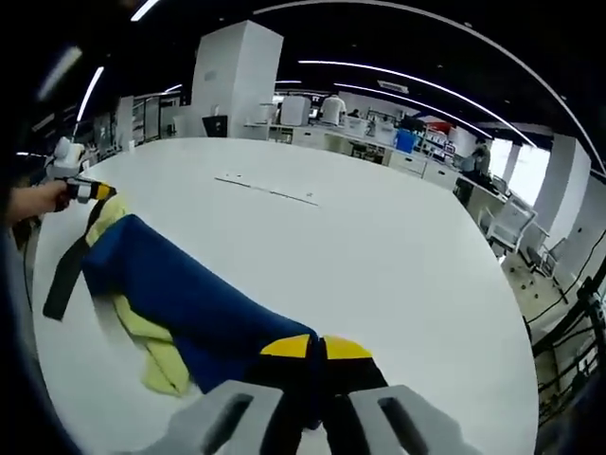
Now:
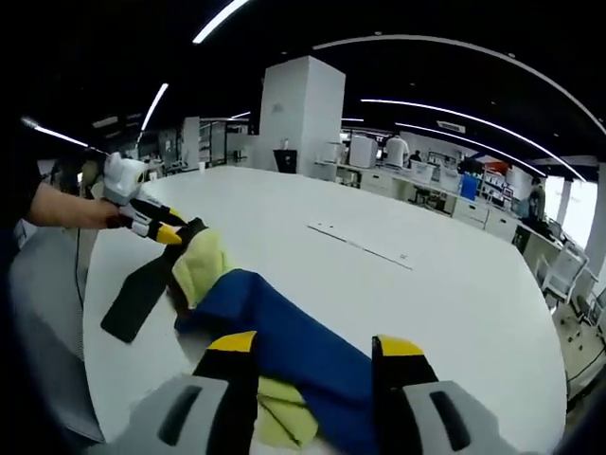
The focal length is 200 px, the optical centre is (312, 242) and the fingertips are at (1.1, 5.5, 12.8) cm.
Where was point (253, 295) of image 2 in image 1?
[125, 237]
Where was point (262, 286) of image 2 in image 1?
[137, 227]
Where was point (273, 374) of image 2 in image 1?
[147, 315]
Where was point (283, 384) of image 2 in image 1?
[157, 324]
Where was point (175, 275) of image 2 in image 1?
[88, 241]
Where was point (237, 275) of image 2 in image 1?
[119, 222]
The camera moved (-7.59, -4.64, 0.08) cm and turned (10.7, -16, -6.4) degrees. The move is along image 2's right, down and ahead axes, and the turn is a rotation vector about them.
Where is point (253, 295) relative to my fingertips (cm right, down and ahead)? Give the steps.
Same point in image 1: (125, 237)
Lens distortion: too large to triangulate
Depth ≈ 18.7 cm
Right of the camera ≈ -5.8 cm
Down from the camera ≈ 5.2 cm
Offset = (right, down, depth) - fingertips = (-5.8, 5.2, 18.7) - (1.1, 5.5, 12.8) = (-6.9, -0.3, 5.9) cm
Would closing now pinch that exact spot? no
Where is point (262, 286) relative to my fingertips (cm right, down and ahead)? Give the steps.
Same point in image 1: (137, 227)
Lens distortion: too large to triangulate
Depth ≈ 19.8 cm
Right of the camera ≈ -5.2 cm
Down from the camera ≈ 4.5 cm
Offset = (right, down, depth) - fingertips = (-5.2, 4.5, 19.8) - (1.1, 5.5, 12.8) = (-6.3, -1.0, 7.0) cm
Would closing now pinch that exact spot? no
